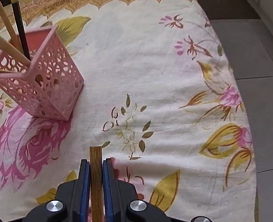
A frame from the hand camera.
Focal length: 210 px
From the viewpoint of this photo, the pink lattice holder located at (47,82) is 8.0 inches away.
The actual distance between the black chopstick located at (15,6) and the pink lattice holder located at (47,82) is close to 3.5 inches.
The camera is separated from the black chopstick located at (15,6) by 6.2 inches.
Pixel (27,77) has a depth from the camera of 6.9 inches.
The distance of pixel (134,21) from pixel (27,77) is about 8.7 inches.
The camera is separated from pixel (92,98) by 10.4 inches.
From the viewpoint of this photo, pixel (22,185) is 8.4 inches away.
Pixel (254,195) has a depth from the camera of 6.7 inches.
